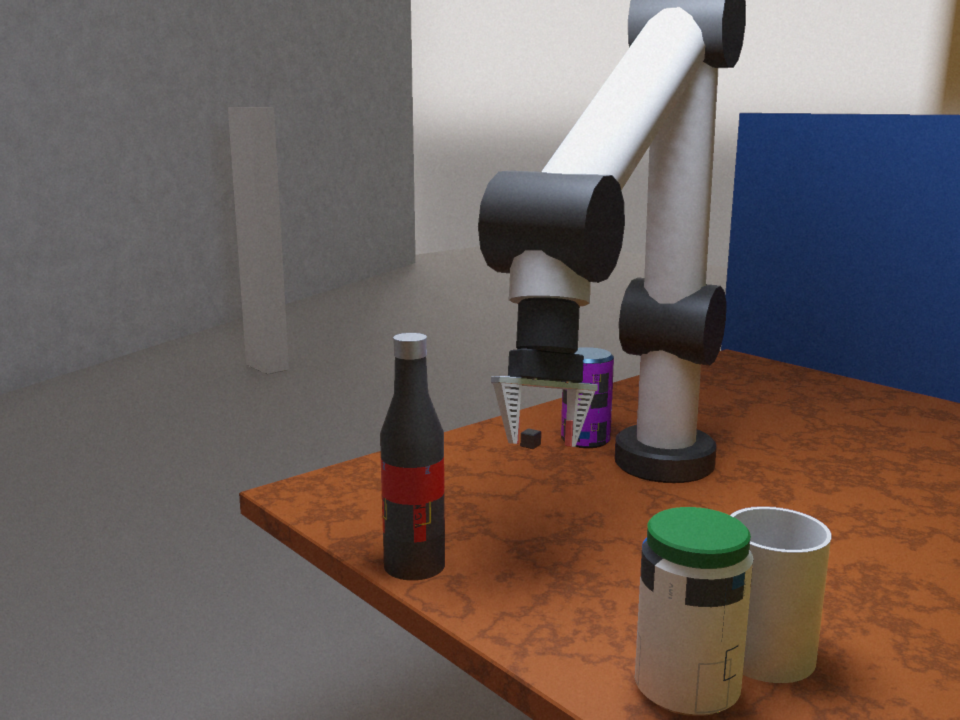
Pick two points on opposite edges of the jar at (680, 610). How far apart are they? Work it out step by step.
Real span ≈ 7.8 cm
Endpoints: (638, 608), (747, 614)
Span in the image = √((747 − 638)² + (614 − 608)²) = 109 px
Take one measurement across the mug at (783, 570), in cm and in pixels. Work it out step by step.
Real span ≈ 13.5 cm
Endpoints: (779, 508), (792, 681)
Span in the image = √((792 − 779)² + (681 − 508)²) = 173 px
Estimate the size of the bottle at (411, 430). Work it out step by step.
Real span ≈ 23.6 cm
Endpoints: (410, 333), (414, 580)
Span in the image = √((414 − 410)² + (580 − 333)²) = 247 px
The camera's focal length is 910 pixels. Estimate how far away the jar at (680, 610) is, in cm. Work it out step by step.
Distance from the camera = focal length × real span ÷ span in the image = 910 × 7.8 ÷ 109 = 65.1 cm
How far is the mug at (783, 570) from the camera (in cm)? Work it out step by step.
Distance from the camera = focal length × real span ÷ span in the image = 910 × 13.5 ÷ 173 = 71.0 cm
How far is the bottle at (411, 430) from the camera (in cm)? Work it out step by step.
Distance from the camera = focal length × real span ÷ span in the image = 910 × 23.6 ÷ 247 = 86.9 cm
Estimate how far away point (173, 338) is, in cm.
413.1
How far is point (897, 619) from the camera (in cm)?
79.7
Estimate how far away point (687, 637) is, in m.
0.648
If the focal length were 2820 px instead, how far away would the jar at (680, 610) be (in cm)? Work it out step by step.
Distance from the camera = focal length × real span ÷ span in the image = 2820 × 7.8 ÷ 109 = 201.8 cm
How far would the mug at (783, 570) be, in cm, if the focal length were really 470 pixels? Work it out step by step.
Distance from the camera = focal length × real span ÷ span in the image = 470 × 13.5 ÷ 173 = 36.7 cm
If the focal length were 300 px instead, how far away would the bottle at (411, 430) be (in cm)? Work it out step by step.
Distance from the camera = focal length × real span ÷ span in the image = 300 × 23.6 ÷ 247 = 28.7 cm
